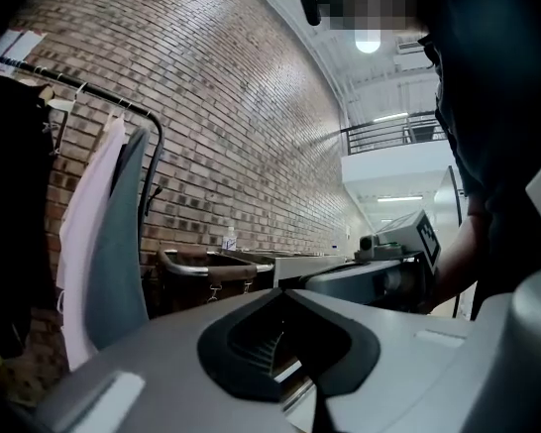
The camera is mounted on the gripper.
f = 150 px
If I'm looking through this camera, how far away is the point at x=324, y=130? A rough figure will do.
approximately 7ft
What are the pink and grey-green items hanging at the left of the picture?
Garments or pieces of fabric
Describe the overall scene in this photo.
This is a tilted, wide-angle indoor view of a workspace with a tall wall of mixed-tone bricks and a white ceiling with bright lights. Garments hang from a rack on the left, and a person in dark clothing stands on the right. A pale grey surface and a dark gripper fill the foreground.
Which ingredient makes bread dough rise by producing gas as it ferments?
Yeast
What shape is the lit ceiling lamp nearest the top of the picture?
Rounded
